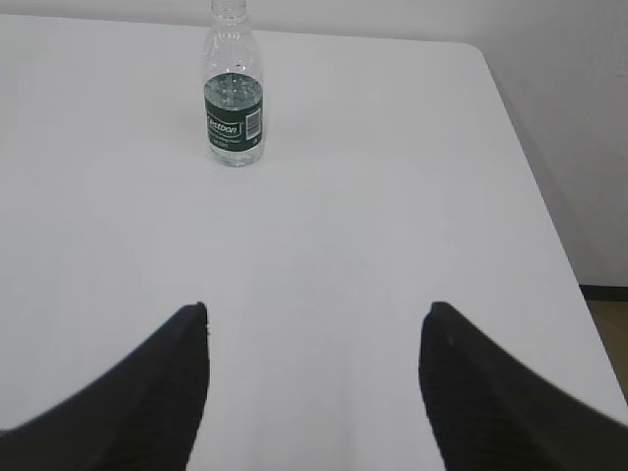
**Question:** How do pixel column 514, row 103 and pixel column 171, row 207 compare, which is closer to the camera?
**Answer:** pixel column 171, row 207

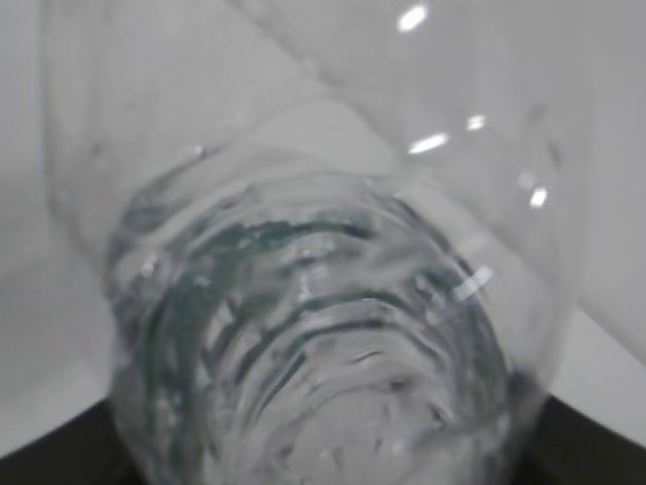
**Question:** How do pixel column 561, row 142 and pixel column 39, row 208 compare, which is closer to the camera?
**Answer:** pixel column 39, row 208

